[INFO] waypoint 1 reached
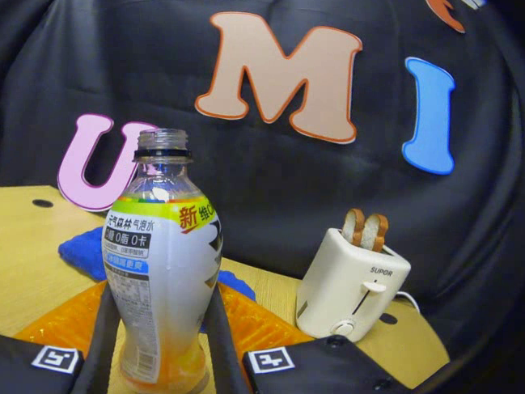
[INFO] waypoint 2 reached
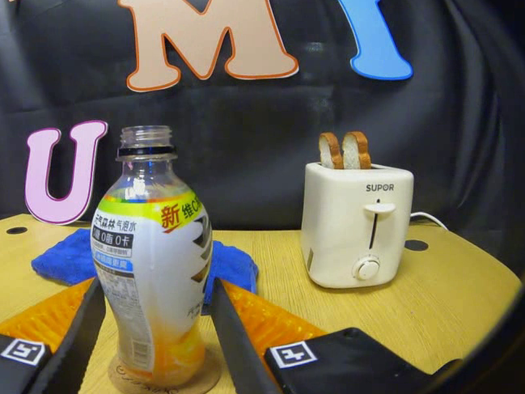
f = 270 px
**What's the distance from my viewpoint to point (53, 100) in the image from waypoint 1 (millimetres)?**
589 mm.

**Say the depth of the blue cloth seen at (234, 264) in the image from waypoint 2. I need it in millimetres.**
328 mm.

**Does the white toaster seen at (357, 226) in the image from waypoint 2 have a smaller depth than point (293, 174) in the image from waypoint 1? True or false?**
True.

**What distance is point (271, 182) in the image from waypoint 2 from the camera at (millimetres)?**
574 mm.

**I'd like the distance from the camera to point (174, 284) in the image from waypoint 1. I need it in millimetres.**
99 mm.

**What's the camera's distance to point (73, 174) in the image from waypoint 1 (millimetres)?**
595 mm.

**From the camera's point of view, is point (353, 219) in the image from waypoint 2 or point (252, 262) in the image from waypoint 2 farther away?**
Point (252, 262) in the image from waypoint 2.

